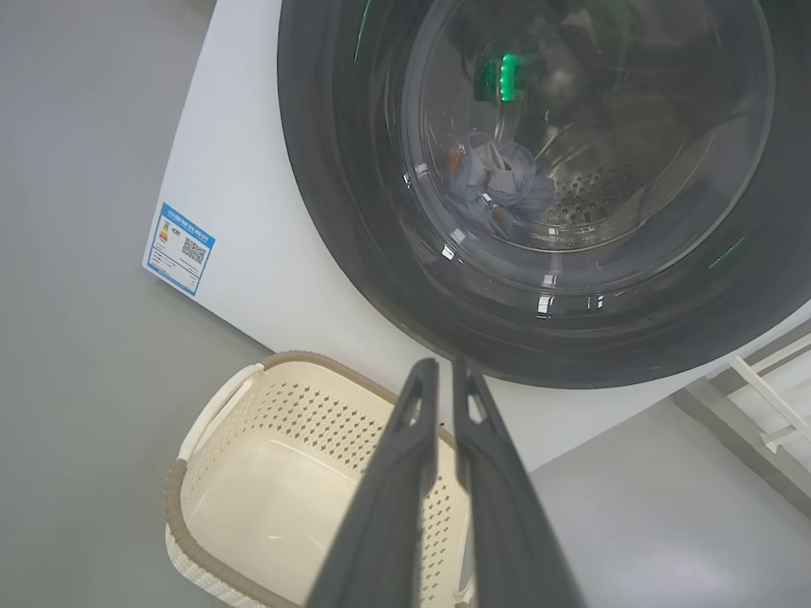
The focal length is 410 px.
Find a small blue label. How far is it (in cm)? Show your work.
Location: (181, 246)
Opposite edges: (152, 239), (207, 260)
Size in the image = sqrt((207 - 152)^2 + (260 - 239)^2) = 59 px
Physical size: about 7.2 cm
Depth = focal length * physical size / size in the image = 410 * 7.2 / 59 = 50.0 cm
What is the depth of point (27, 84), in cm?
58.4
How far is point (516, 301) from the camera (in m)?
0.424
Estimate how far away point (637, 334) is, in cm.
40.4
